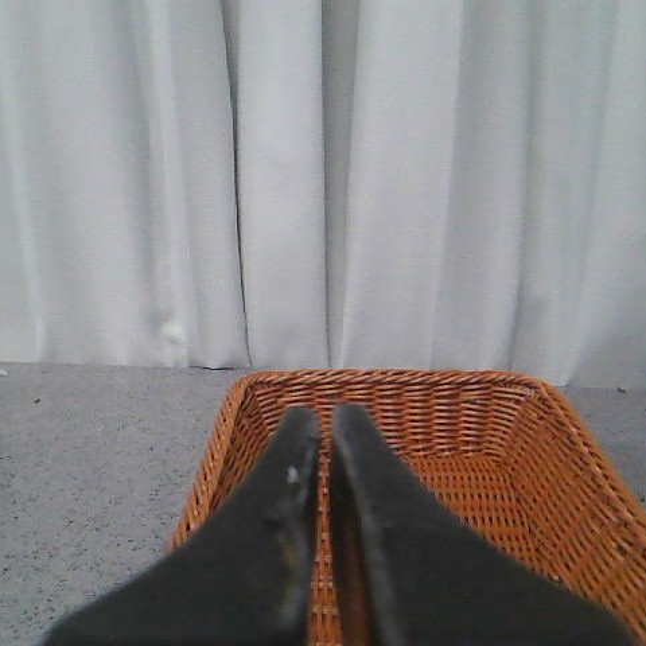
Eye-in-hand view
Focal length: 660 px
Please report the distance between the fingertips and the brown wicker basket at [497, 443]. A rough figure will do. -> 42 centimetres
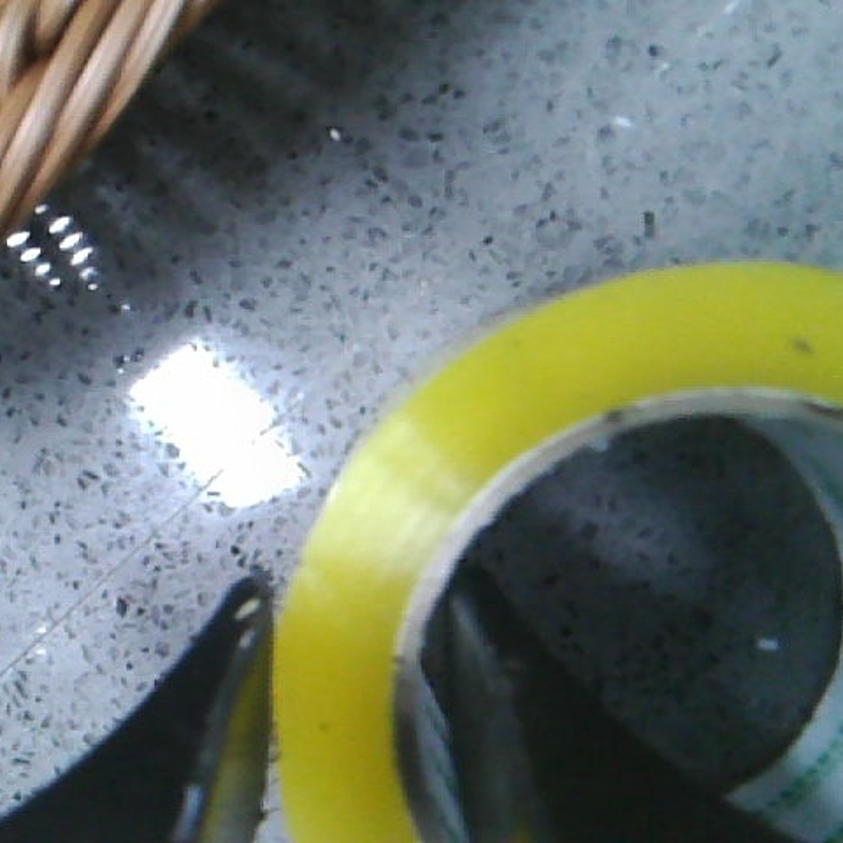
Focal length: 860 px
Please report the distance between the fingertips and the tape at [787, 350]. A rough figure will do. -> 7 centimetres
